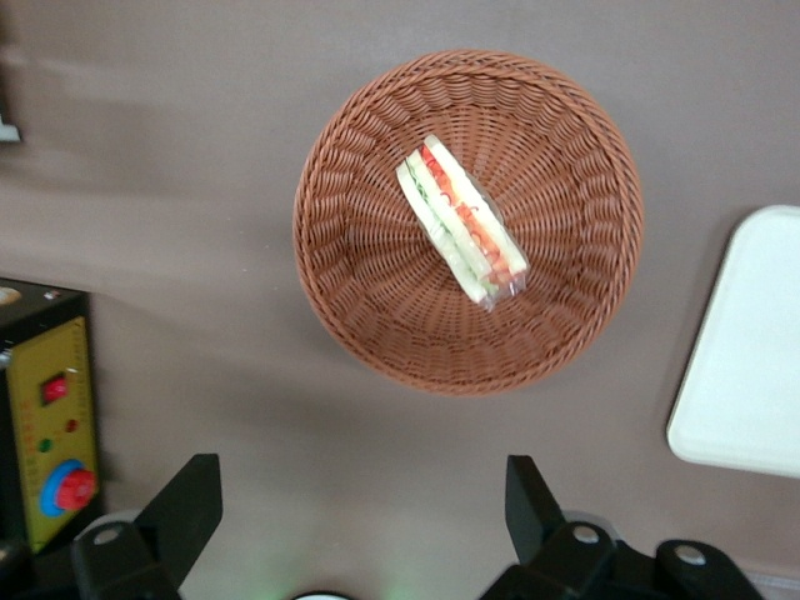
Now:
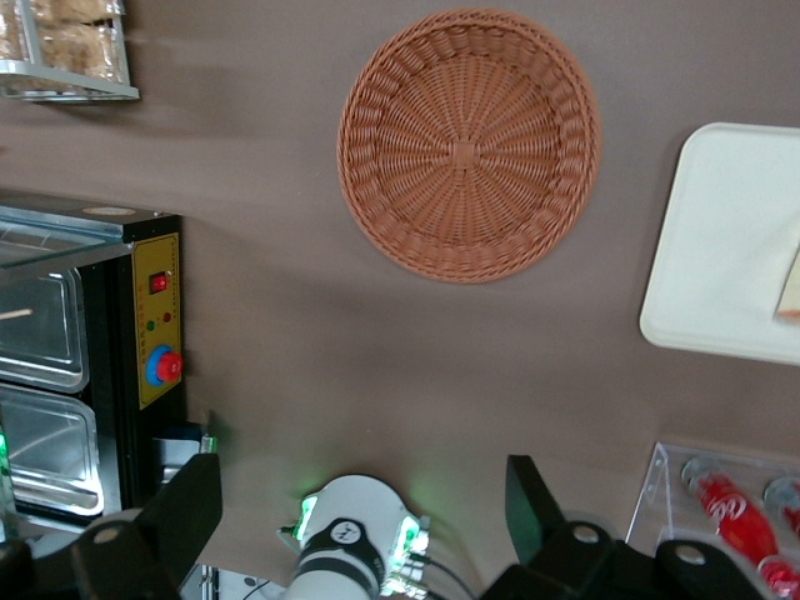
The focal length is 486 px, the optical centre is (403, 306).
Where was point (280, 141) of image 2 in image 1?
[218, 204]
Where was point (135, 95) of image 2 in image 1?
[14, 136]
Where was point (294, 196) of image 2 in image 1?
[238, 273]
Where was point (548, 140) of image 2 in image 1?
[568, 218]
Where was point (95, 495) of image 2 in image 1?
out of view
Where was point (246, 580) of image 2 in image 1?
out of view
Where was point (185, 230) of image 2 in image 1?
[94, 310]
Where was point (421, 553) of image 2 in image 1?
out of view
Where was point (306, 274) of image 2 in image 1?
[256, 367]
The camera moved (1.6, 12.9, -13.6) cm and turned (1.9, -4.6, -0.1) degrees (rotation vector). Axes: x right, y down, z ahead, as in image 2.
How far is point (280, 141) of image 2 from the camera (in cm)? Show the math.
Match in image 1: (218, 204)
Lens distortion: small
Corrected for the turn = (218, 204) rotated by (-1.9, 4.6, 0.1) degrees = (263, 223)
Shift in y = 223 - 141 = 82 px
Pixels from centre = 223 - 306 = -83 px
Depth = (focal length · move down - pixels from centre · move ahead) / shift = (486 · 12.9 - (-83) · (-13.6)) / 82 = (6269.4 - 1128.8) / 82 = 5140.6 / 82 = 62.7 cm
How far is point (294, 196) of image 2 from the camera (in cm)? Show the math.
Match in image 1: (238, 273)
Lens distortion: small
Corrected for the turn = (238, 273) rotated by (-1.9, 4.6, 0.1) degrees = (281, 290)
Shift in y = 290 - 196 = 94 px
Pixels from centre = 290 - 306 = -16 px
Depth = (focal length · move down - pixels from centre · move ahead) / shift = (486 · 12.9 - (-16) · (-13.6)) / 94 = (6269.4 - 217.6) / 94 = 6051.8 / 94 = 64.4 cm
